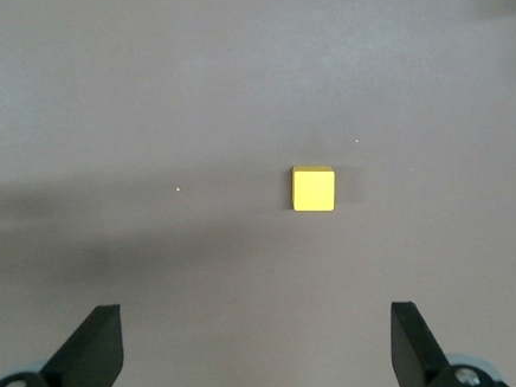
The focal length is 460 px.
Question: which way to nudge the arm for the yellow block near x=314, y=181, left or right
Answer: Right.

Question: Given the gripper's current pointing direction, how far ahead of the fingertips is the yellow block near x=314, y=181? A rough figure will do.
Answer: 406 millimetres.

